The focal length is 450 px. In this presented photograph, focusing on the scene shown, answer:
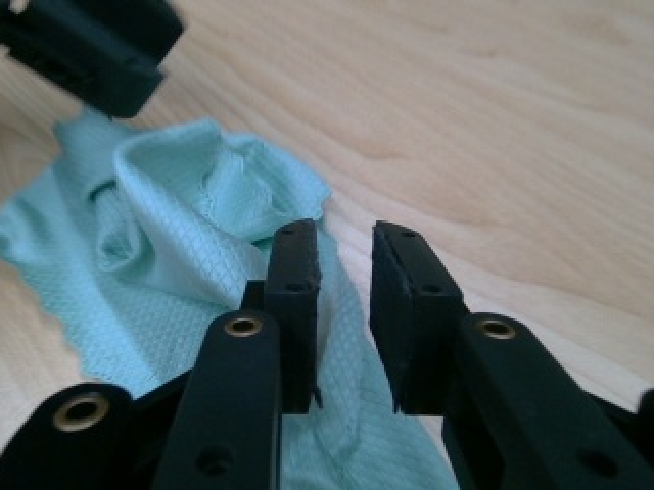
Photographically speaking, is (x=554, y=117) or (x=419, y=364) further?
(x=554, y=117)

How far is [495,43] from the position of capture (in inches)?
10.06

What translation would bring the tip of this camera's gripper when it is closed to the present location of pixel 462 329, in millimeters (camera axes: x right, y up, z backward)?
(17, -7, 44)

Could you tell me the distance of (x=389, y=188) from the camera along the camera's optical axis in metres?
0.195

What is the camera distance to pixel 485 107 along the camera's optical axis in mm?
225

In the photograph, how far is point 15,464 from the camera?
46 mm

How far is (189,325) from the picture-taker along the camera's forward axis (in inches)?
6.22

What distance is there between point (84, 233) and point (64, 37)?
0.081m

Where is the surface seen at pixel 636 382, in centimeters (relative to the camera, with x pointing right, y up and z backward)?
(10.3, -4.6, -15.1)

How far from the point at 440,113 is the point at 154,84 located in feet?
0.456

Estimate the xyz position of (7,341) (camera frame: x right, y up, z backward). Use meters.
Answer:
(-0.115, -0.035, -0.154)

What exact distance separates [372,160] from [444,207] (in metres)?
0.039

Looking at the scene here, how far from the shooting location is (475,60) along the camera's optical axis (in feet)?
0.810

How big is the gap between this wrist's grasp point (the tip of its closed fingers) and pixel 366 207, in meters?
0.081

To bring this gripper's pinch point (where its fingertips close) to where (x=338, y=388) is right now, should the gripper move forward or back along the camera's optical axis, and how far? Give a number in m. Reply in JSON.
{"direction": "forward", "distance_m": 0.024}

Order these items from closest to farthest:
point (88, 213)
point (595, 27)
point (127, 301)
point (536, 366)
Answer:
point (536, 366) < point (127, 301) < point (88, 213) < point (595, 27)

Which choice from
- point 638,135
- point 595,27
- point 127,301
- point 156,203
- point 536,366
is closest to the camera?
point 536,366

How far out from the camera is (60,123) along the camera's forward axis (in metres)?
0.207

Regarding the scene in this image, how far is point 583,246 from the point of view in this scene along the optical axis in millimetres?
181

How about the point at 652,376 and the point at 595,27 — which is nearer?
the point at 652,376

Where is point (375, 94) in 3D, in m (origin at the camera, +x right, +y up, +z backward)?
(0.025, 0.077, -0.230)

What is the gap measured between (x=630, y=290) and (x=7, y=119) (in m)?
0.292

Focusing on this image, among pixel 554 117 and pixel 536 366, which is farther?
pixel 554 117

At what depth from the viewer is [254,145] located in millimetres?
185

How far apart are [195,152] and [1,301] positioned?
94 mm

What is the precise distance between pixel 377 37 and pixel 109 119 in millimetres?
154

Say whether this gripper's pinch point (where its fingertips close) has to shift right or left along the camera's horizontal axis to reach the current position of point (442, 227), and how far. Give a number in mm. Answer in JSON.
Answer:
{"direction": "right", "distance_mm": 43}
